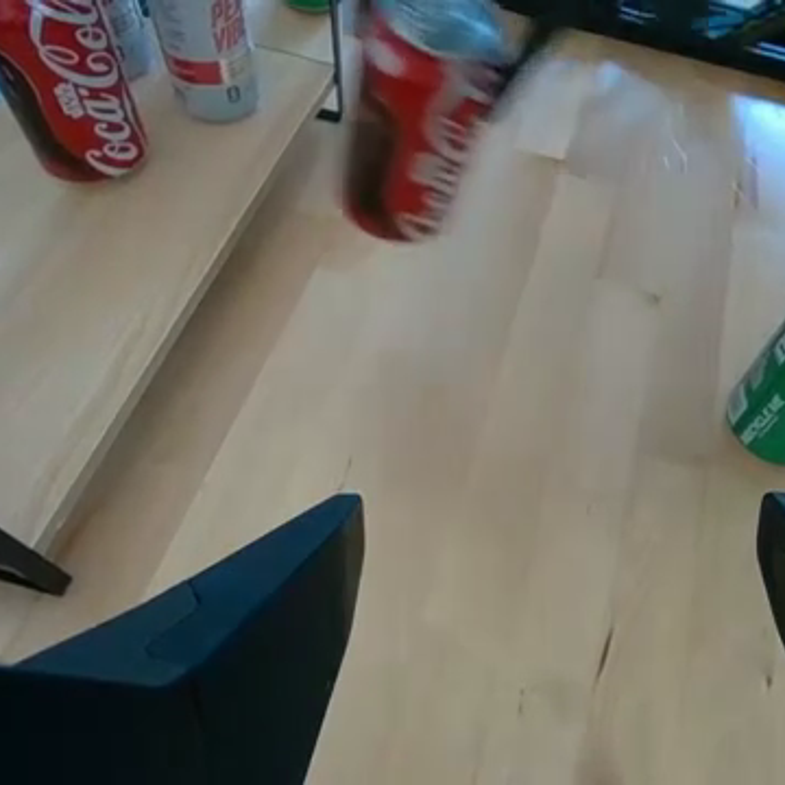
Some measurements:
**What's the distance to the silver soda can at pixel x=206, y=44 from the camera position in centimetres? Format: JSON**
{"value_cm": 43.4}

